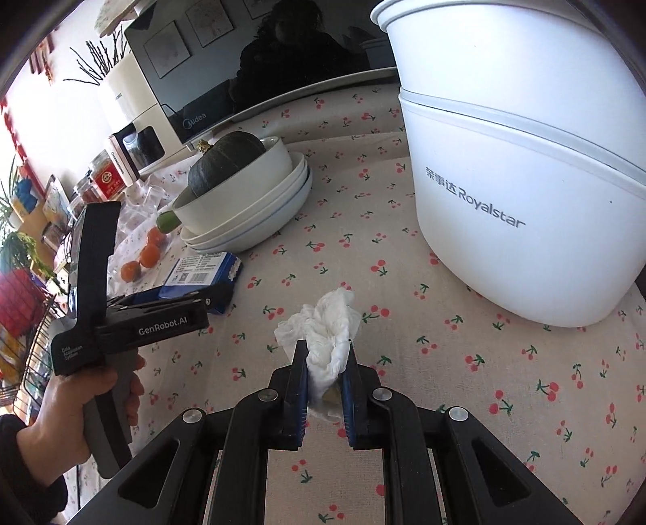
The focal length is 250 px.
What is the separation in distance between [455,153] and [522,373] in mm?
127

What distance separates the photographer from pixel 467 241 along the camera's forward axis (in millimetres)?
123

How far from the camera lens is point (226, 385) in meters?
0.156

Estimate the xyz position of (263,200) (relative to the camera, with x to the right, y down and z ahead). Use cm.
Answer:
(-5.5, -7.4, 21.0)

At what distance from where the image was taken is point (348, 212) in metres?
0.246

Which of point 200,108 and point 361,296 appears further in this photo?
point 200,108

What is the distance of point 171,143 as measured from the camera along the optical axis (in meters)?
0.352

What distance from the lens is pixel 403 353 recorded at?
140 mm

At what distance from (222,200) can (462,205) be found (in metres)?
0.196

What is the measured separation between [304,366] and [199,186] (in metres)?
0.226

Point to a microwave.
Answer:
[250,65]

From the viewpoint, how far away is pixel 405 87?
106 mm

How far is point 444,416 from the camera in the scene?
64mm

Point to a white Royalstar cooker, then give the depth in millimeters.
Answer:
(517, 162), 68 millimeters

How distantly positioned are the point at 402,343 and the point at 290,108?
30.5 centimetres

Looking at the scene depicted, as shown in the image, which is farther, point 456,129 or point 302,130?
point 302,130

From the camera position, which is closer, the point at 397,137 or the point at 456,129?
the point at 456,129

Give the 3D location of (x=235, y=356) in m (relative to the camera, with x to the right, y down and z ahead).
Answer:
(-0.066, 0.054, 0.171)

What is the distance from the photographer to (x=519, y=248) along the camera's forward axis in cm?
9.2

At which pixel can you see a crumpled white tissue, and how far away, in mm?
(327, 331), 123 mm
